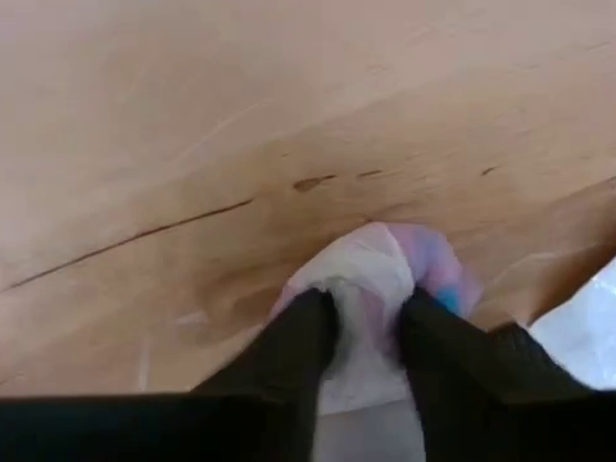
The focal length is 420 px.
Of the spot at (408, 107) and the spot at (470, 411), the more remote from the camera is the spot at (408, 107).
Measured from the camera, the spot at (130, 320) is 101 mm away.
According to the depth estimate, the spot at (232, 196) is 95 mm from the camera.
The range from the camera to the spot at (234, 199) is 95 mm.
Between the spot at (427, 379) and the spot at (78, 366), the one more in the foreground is the spot at (427, 379).
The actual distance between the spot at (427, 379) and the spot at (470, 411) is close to 17 mm.
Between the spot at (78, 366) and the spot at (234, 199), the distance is 56 mm.
